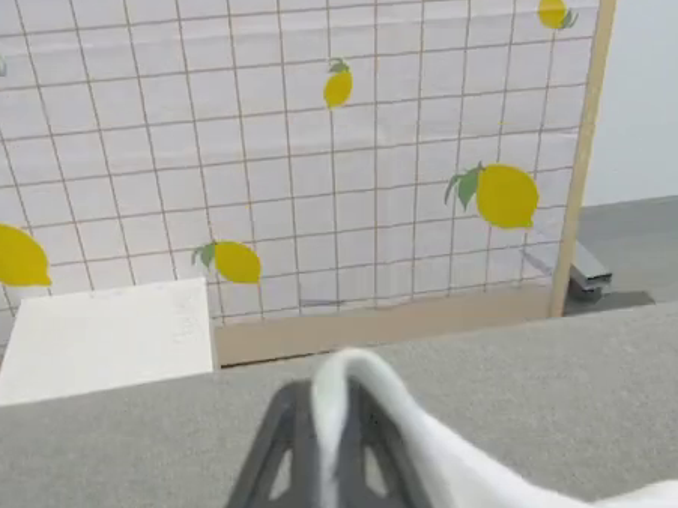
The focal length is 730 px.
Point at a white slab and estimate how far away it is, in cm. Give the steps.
Position in the image: (115, 337)
Endpoints: (6, 353), (210, 327)
Size in pixels = sqrt((210 - 6)^2 + (353 - 327)^2) = 206 px
Actual size ≈ 21.9 cm
Depth = focal length * actual size / size in pixels = 730 * 21.9 / 206 = 77.6 cm
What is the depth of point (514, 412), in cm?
34.1
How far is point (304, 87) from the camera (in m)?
0.76
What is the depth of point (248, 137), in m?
0.78
